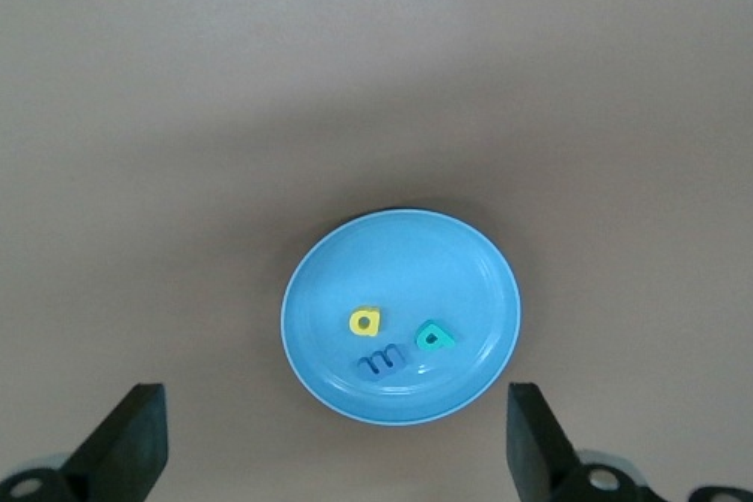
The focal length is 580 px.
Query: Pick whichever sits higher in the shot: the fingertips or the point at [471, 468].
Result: In the shot, the fingertips appear higher than the point at [471, 468].
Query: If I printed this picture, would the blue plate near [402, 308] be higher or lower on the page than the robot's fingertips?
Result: The blue plate near [402, 308] is higher in the picture.
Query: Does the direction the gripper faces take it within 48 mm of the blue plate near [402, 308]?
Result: no
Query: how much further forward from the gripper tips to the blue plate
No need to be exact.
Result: Something like 324 mm.
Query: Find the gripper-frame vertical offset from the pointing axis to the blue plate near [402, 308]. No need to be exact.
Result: Move 79 mm down.
